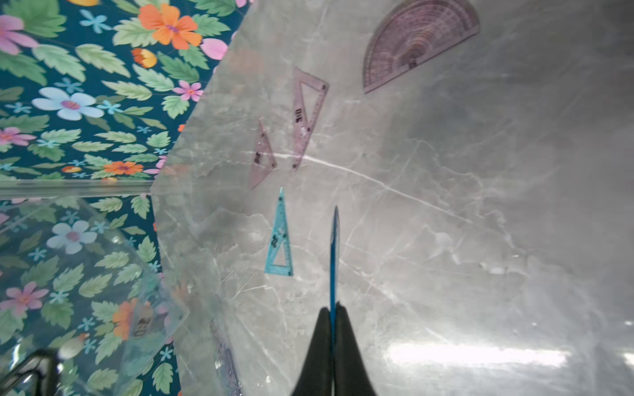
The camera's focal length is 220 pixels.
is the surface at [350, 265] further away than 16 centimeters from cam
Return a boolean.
true
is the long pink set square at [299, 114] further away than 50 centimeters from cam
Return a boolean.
false
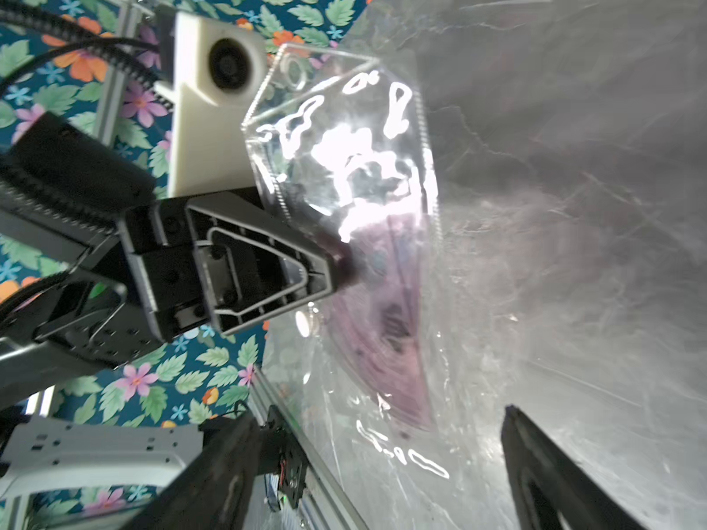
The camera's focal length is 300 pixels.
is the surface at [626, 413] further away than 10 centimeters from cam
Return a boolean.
true
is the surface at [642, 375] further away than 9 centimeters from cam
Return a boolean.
true
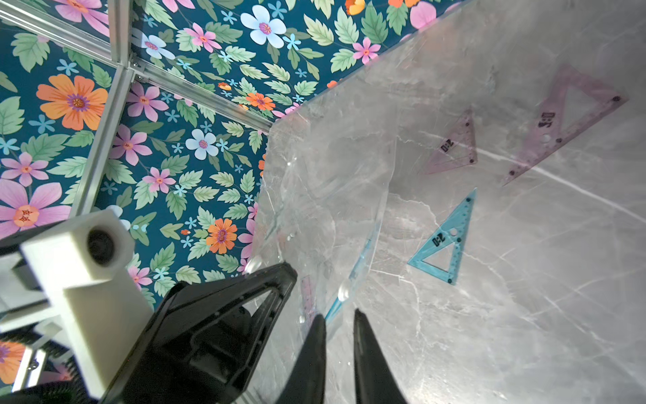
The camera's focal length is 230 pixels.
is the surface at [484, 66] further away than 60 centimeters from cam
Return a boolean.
false
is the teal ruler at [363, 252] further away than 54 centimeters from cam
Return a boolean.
false
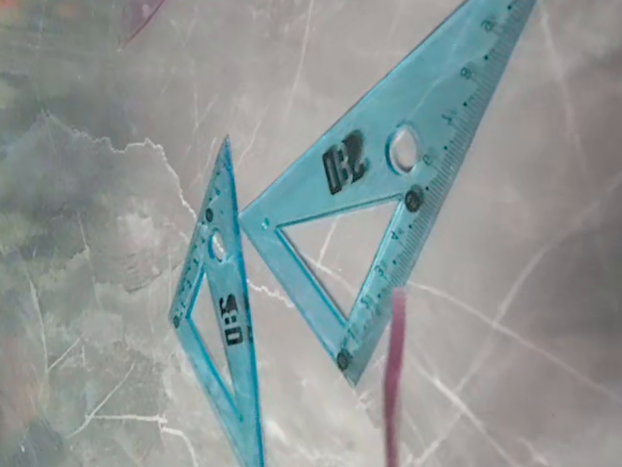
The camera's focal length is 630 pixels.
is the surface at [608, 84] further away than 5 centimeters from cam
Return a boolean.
true
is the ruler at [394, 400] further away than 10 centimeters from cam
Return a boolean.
true
